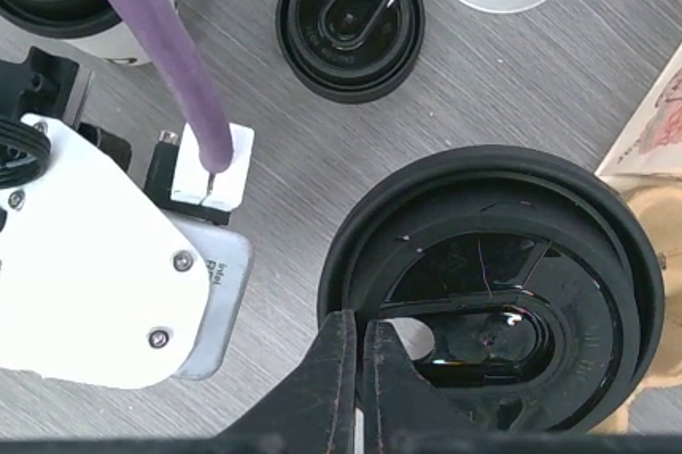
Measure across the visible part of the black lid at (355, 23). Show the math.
Actual span ≈ 8.7 cm
Edge pixels: (277, 23), (423, 23)
Span in the image = 423 - 277 = 146 px
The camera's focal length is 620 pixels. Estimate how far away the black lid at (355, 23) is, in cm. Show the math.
Distance = focal length * actual span / span in the image = 620 * 8.7 / 146 = 36.9 cm
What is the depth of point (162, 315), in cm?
15.3
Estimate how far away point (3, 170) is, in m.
0.162
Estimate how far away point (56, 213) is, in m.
0.161
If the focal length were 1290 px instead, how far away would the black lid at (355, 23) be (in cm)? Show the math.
Distance = focal length * actual span / span in the image = 1290 * 8.7 / 146 = 76.9 cm
